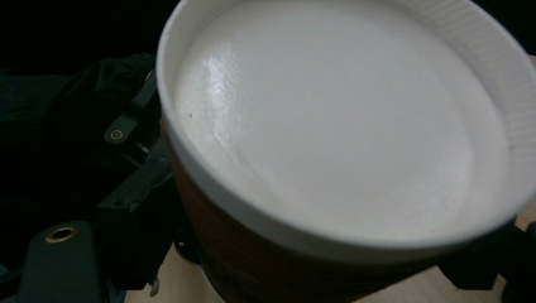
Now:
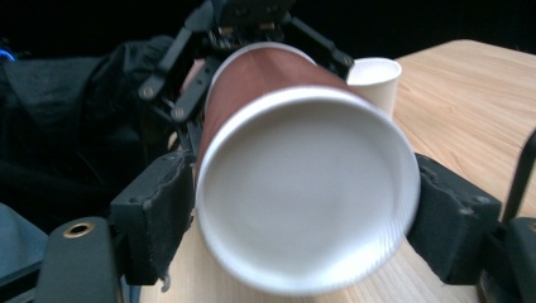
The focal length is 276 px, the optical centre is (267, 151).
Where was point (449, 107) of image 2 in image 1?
hidden
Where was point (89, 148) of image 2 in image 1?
[58, 172]
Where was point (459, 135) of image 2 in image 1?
hidden
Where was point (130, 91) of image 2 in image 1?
[102, 114]
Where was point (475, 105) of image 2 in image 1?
hidden
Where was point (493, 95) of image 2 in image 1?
hidden
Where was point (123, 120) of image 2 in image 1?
[96, 142]
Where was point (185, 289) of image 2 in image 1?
out of view
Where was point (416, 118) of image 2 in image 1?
hidden
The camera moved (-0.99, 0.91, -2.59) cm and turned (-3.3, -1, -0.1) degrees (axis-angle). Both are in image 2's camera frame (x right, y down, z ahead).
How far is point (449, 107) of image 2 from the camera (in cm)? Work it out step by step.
Same point in image 1: hidden, so can't triangulate
Depth by eye ≈ 36.9 cm
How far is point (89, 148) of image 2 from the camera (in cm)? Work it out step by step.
Same point in image 1: (58, 172)
Lens distortion: small
Without the rotation = (58, 172) rotated by (3.3, 1, 0.1) degrees = (66, 156)
Disparity in x = 66 - 89 = -23 px
Pixels from centre = 66 - 267 = -201 px
Depth = (focal length × move right - pixels from centre × move ahead) / disparity = (276 × (-0.99) - (-201) × (-2.59)) / (-23) = (-273.24 - 520.59) / (-23) = -793.83 / (-23) = 34.5 cm
